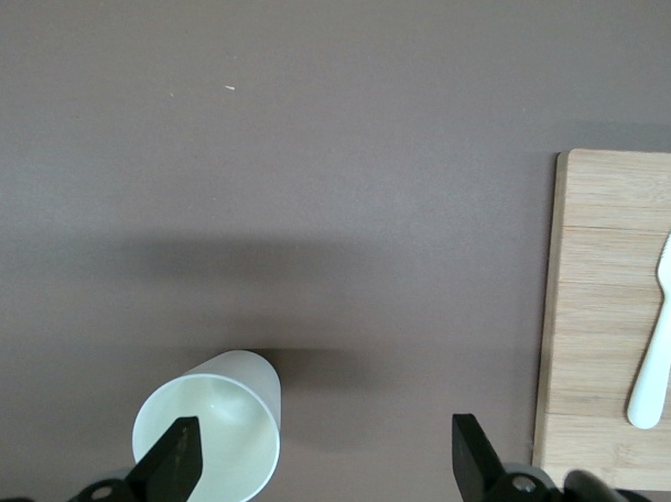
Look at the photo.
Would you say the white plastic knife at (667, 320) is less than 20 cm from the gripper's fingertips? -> No
